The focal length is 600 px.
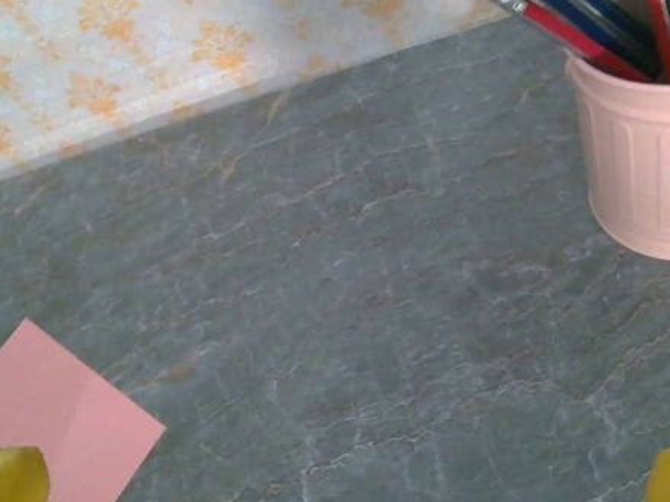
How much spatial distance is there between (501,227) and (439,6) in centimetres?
21.6

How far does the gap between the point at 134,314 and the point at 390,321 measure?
0.644 ft

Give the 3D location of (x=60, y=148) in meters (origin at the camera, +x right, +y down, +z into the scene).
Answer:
(-0.281, -0.105, 0.611)

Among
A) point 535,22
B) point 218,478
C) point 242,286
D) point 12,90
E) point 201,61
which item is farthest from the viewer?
point 12,90

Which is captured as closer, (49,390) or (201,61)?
(49,390)

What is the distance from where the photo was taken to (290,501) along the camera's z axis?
0.300 m

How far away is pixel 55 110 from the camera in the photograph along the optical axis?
578 mm

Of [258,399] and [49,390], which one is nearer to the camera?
[258,399]

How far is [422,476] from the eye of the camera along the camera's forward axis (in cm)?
27.9

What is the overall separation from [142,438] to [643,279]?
295mm

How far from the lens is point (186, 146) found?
0.517 metres

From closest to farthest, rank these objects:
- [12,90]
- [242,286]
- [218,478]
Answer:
[218,478], [242,286], [12,90]

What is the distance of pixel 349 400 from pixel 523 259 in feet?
0.397

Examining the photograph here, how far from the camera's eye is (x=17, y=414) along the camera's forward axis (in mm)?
420

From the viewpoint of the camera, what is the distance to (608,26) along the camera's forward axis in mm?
228

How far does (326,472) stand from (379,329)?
8.2 cm

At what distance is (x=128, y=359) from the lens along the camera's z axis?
404 millimetres

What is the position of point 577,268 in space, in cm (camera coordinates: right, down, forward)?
(12.6, 0.9, 30.4)

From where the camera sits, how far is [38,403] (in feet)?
1.364

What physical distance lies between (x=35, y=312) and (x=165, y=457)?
20.3 cm

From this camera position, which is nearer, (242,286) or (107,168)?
(242,286)

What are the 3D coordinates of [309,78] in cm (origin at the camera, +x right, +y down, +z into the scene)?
(-2.1, -14.4, 49.7)

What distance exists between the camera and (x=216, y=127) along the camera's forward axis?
0.515 metres
